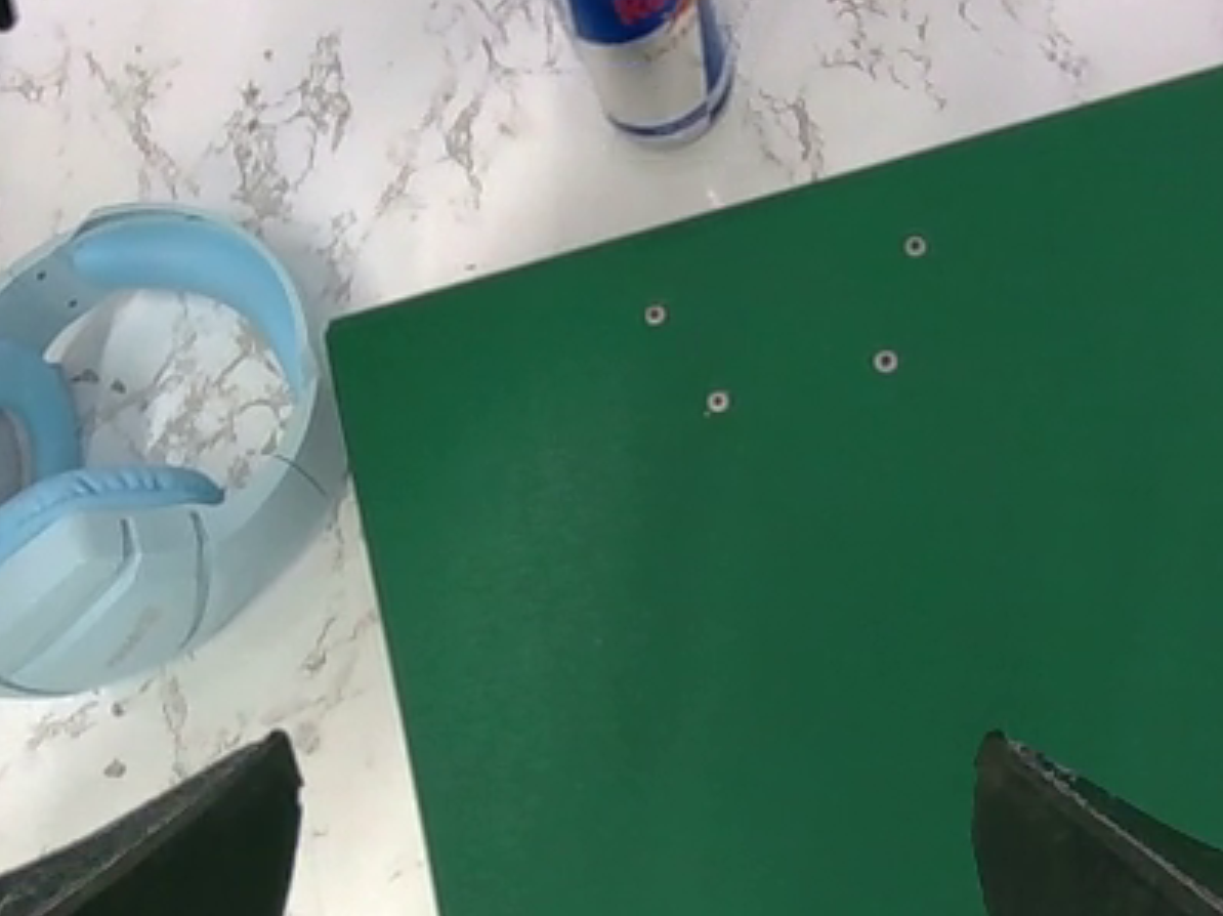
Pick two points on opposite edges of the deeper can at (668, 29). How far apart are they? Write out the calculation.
Actual size ~ 5.1 cm
Opposite edges: (585, 62), (714, 12)
Apparent size = sqrt((714 - 585)**2 + (62 - 12)**2) = 138 px
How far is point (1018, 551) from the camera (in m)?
0.358
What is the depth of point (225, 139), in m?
0.553
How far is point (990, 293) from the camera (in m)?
0.355
